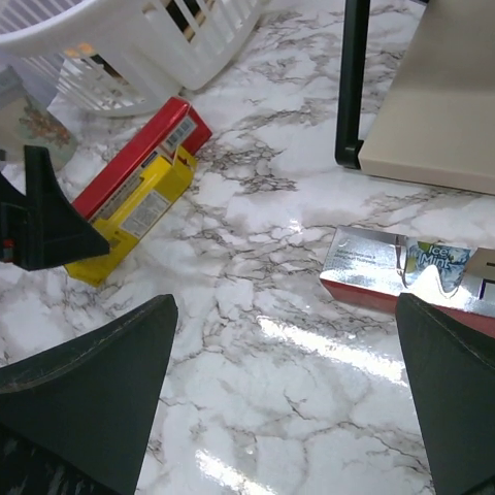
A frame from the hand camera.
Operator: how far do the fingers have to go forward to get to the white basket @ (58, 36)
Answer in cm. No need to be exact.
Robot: 36 centimetres
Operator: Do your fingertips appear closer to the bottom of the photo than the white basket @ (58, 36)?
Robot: Yes
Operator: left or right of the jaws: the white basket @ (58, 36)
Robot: Left
